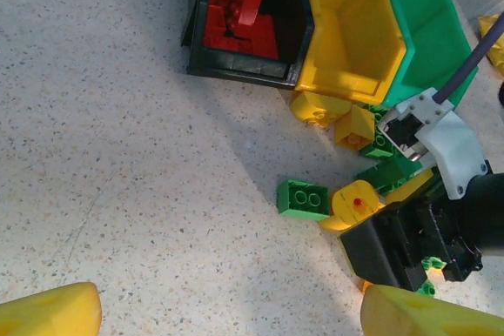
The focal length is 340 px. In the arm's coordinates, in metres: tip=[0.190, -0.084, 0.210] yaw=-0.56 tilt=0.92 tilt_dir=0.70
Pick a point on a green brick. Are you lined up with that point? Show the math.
Green brick: pixel (304, 200)
Going straight down, the gripper lands at: (136, 310)
Offset right in the image: about 0.148 m
Offset up in the image: about 0.103 m
Image right, in the arm's axes = (cos(yaw), sin(yaw)) = (cos(-0.56), sin(-0.56)) = (0.847, -0.531)
Image up, in the arm's axes = (-sin(yaw), cos(yaw)) = (0.531, 0.847)
Move = offset right * image right + offset up * image up = 0.148 * (0.847, -0.531) + 0.103 * (0.531, 0.847) = (0.180, 0.009) m
Target = tip + move = (0.190, -0.084) + (0.180, 0.009) = (0.370, -0.075) m
Distance to move = sqrt(0.180^2 + 0.009^2) = 0.180 m
Lined up (within 0.02 m)? 0.180 >= 0.02, so no
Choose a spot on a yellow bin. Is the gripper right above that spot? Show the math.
Yellow bin: pixel (356, 54)
Going straight down, the gripper lands at: (136, 310)
Offset right in the image: about 0.245 m
Offset up in the image: about 0.314 m
Image right, in the arm's axes = (cos(yaw), sin(yaw)) = (cos(-0.56), sin(-0.56)) = (0.847, -0.531)
Image up, in the arm's axes = (-sin(yaw), cos(yaw)) = (0.531, 0.847)
Move = offset right * image right + offset up * image up = 0.245 * (0.847, -0.531) + 0.314 * (0.531, 0.847) = (0.374, 0.136) m
Target = tip + move = (0.190, -0.084) + (0.374, 0.136) = (0.564, 0.052) m
Distance to move = sqrt(0.374^2 + 0.136^2) = 0.398 m
Lined up (within 0.02 m)? 0.398 >= 0.02, so no
